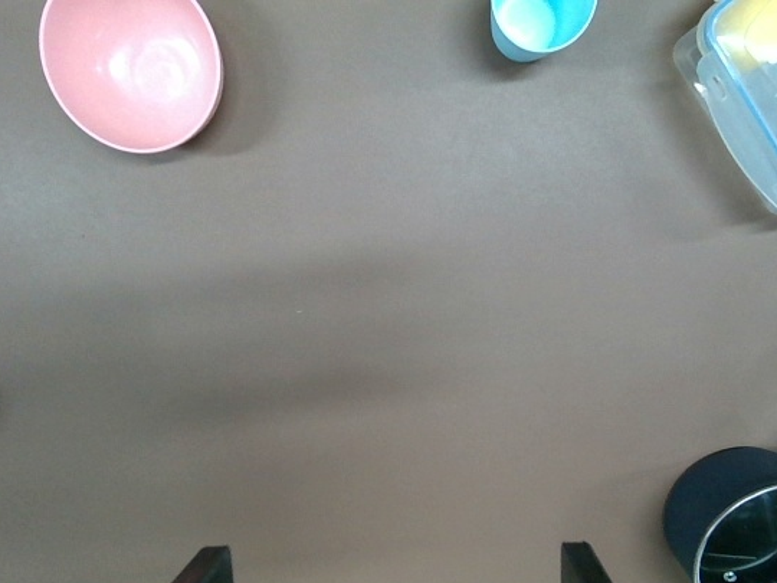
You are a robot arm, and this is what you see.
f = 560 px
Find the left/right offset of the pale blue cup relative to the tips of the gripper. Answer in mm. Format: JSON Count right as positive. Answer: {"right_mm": 92}
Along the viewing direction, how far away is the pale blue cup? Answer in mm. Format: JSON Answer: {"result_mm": 461}
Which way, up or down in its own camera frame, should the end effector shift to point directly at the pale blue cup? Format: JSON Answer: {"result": "up"}
